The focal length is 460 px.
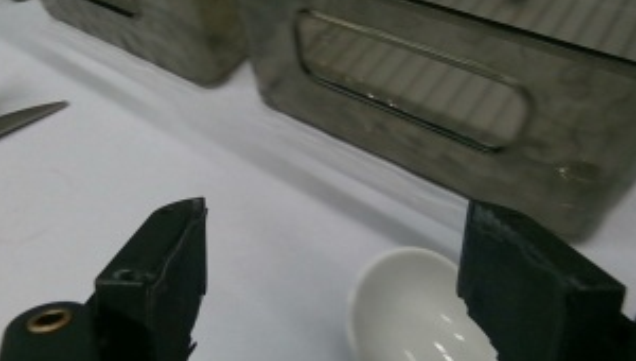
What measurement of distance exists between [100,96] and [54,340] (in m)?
0.205

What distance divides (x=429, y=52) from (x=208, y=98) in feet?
0.402

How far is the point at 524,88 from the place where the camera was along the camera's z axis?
13.1 centimetres

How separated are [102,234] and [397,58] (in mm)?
157

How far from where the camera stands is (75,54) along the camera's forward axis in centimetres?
25.9

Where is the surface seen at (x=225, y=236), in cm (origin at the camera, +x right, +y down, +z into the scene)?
(-3.7, 2.2, 18.0)

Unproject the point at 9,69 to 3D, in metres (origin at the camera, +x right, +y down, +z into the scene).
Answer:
(-0.180, -0.065, 0.258)

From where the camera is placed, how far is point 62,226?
0.189 m

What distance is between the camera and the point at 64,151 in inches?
8.47

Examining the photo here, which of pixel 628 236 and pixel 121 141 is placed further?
pixel 121 141

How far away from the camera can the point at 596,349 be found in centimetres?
6.9

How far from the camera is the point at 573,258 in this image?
2.97 inches

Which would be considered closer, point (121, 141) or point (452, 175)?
point (452, 175)

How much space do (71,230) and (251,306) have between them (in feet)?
0.289

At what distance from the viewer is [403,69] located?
0.225 metres

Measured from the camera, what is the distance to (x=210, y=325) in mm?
159

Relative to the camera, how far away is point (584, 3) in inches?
9.70

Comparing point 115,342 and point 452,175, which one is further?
point 452,175

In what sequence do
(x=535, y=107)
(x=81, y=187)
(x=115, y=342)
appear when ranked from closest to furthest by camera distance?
(x=115, y=342) < (x=535, y=107) < (x=81, y=187)

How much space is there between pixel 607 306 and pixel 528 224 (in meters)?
0.023

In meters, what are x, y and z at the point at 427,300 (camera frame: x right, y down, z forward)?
(0.037, 0.041, 0.158)

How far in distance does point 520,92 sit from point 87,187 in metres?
0.175

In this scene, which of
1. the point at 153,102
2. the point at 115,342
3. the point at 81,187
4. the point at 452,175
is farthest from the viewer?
the point at 153,102
